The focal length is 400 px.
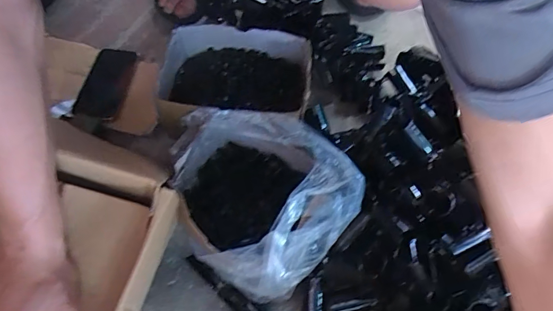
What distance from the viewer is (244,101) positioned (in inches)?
22.99

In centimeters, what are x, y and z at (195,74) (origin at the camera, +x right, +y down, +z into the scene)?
(-12.6, -12.6, 61.5)

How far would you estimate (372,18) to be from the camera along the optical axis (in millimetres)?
725

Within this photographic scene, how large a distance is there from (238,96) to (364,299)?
324mm

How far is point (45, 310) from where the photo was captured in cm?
39.3

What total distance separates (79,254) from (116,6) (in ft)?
1.665

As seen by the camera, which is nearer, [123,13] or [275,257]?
[275,257]

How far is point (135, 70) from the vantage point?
2.215ft

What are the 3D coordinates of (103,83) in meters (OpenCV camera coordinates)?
(-0.284, -0.119, 0.655)

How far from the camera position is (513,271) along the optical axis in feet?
0.826

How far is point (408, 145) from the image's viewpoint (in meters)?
0.531

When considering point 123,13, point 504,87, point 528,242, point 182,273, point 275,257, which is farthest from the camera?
point 123,13

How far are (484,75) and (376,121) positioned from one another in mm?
309

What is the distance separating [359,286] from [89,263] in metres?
0.308

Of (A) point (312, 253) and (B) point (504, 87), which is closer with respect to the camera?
(B) point (504, 87)

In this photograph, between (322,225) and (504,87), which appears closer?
(504,87)

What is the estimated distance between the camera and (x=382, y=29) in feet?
2.363

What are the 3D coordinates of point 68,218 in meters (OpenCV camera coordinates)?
(-0.233, 0.071, 0.446)

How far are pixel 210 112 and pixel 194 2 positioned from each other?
0.982 feet

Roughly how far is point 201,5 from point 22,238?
1.608 ft

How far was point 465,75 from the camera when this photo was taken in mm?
212

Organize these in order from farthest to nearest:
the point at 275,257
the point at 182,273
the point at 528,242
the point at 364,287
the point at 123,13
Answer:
the point at 123,13 > the point at 182,273 > the point at 364,287 > the point at 275,257 > the point at 528,242

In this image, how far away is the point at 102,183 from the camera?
455 mm
